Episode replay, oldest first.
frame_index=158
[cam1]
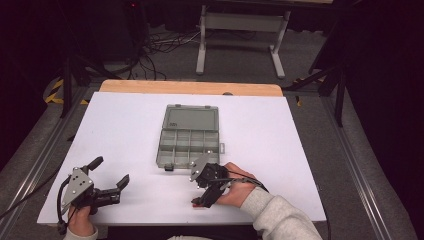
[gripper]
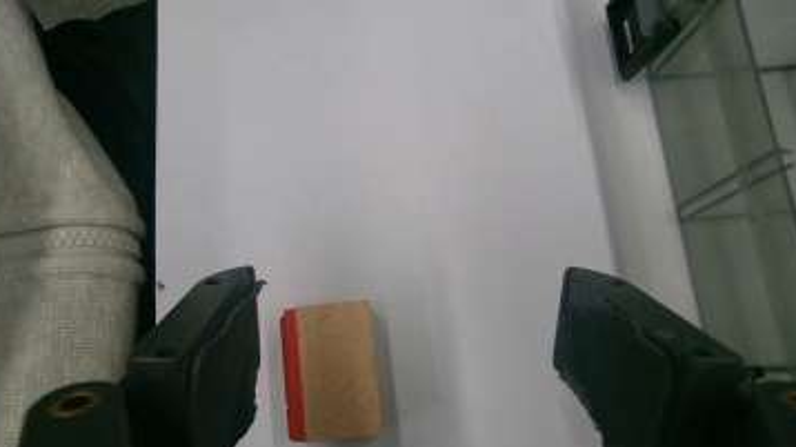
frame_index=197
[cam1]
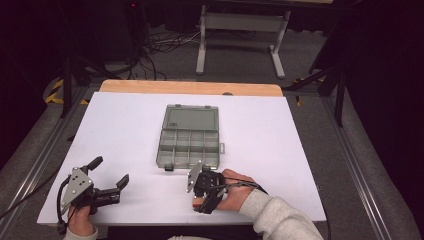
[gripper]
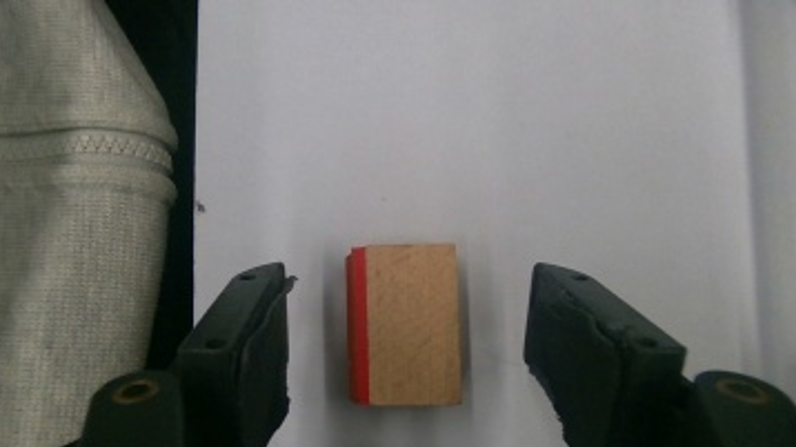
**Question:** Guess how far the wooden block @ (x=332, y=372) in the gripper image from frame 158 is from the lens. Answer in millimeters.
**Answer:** 124 millimetres.

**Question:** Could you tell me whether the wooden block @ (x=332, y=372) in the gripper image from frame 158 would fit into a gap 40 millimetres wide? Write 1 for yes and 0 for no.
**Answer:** 1

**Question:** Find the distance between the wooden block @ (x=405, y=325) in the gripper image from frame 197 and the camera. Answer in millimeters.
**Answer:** 103 millimetres.

